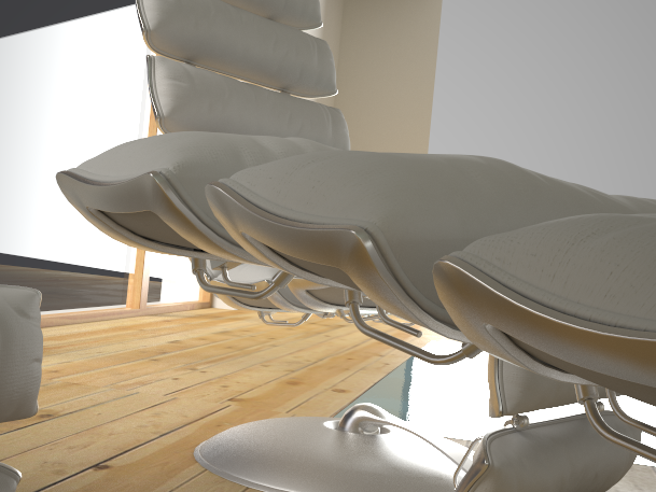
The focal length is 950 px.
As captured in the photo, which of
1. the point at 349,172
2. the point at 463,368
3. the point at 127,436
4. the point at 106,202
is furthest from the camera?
the point at 463,368

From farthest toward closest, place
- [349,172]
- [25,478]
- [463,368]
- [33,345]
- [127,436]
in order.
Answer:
[463,368], [127,436], [25,478], [33,345], [349,172]

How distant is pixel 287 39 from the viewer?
1.89m

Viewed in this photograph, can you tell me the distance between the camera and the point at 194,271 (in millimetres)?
672

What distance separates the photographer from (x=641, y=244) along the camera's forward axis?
340 mm

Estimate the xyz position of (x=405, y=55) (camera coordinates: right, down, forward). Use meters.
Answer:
(0.58, -1.42, 7.13)

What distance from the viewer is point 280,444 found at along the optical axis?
1526 mm

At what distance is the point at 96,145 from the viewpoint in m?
3.66

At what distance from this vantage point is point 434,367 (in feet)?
10.9

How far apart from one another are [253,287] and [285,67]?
1.30 m

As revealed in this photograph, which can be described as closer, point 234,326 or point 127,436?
point 127,436

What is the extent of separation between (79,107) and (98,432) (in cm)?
205

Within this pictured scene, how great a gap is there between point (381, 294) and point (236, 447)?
1166 millimetres

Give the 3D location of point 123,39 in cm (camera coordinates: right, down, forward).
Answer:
(-83, -83, 381)

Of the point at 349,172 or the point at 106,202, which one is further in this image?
the point at 106,202

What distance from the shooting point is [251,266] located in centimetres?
147

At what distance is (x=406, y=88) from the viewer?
23.4ft

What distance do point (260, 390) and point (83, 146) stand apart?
1565mm

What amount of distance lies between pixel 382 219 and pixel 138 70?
3.74m

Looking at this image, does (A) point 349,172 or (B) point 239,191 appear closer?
(A) point 349,172

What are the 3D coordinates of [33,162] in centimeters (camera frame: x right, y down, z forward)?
(-100, -29, 320)

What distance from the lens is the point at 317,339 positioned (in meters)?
3.92

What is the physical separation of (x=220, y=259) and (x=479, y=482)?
0.66 meters
